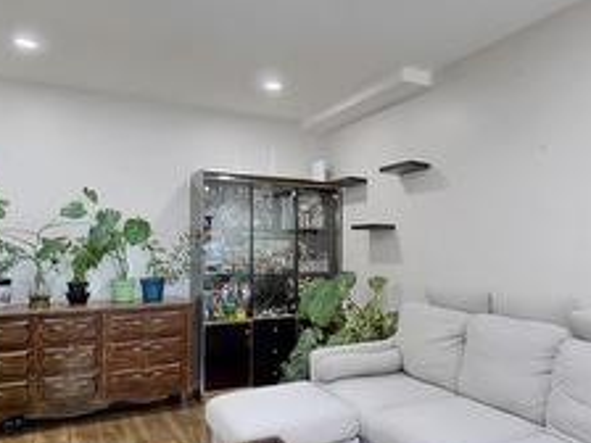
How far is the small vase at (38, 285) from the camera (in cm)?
367.2
